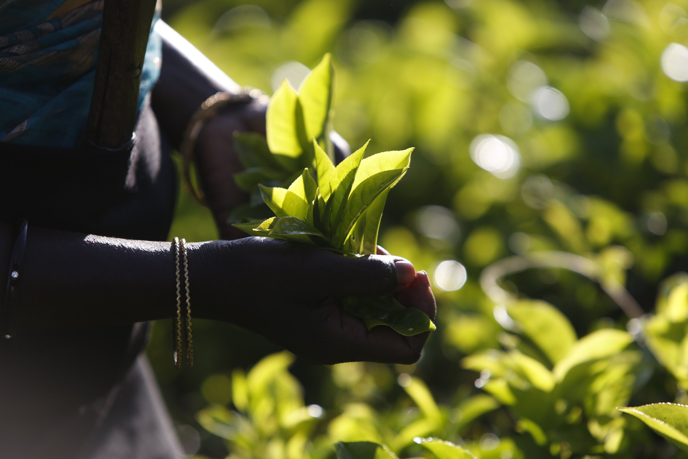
length of the gold bangle bracelet located at (x=179, y=319) (cm):
6.2
real length of the thin gold bracelet located at (x=179, y=308) (cm):
6.4
distance camera to the thin gold bracelet located at (x=179, y=308) (cm):
38.1
